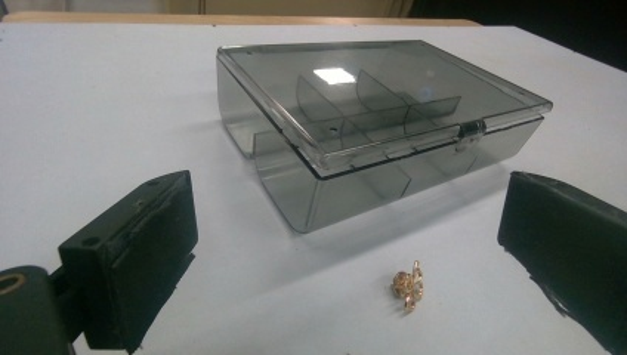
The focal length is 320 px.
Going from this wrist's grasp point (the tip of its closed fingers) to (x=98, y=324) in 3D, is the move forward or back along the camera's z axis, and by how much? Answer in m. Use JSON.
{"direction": "back", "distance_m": 0.054}

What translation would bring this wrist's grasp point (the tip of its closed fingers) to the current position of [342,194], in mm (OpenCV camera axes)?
(4, 6, 43)

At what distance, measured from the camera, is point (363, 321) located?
0.13 meters

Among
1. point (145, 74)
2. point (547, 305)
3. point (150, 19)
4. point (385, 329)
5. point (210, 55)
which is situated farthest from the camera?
point (150, 19)

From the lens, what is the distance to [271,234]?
0.518 feet

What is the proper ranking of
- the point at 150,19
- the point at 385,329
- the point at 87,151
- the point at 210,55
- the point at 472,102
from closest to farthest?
the point at 385,329, the point at 87,151, the point at 472,102, the point at 210,55, the point at 150,19

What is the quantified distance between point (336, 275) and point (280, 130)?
0.241 feet

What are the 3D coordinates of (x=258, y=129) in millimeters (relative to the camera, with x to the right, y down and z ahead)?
(-31, -27, 177)

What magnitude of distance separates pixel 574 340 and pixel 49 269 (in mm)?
220

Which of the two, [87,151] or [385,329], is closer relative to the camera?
[385,329]

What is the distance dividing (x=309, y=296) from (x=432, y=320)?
5.4cm

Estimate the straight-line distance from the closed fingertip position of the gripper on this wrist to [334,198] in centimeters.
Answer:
4.3

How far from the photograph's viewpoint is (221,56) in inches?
7.79

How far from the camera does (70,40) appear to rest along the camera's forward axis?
27.7 centimetres

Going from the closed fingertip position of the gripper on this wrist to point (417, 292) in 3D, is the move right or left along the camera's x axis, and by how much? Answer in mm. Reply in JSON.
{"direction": "right", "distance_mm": 38}

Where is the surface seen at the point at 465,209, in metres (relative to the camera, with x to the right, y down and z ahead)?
(0.093, 0.019, 0.197)

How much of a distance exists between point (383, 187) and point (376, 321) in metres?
0.07

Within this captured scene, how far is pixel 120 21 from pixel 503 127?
0.40 metres

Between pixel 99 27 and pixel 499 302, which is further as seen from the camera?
pixel 99 27

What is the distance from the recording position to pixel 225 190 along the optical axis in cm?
17.5

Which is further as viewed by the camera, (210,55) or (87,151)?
(210,55)

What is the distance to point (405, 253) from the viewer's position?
6.44 inches

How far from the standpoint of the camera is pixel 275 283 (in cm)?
13.9

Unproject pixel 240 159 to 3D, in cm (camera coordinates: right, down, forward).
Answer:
(-4.5, -1.1, 19.7)

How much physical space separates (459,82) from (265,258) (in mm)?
197

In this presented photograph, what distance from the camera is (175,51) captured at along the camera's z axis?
0.30 m

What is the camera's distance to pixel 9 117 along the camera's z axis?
7.43 inches
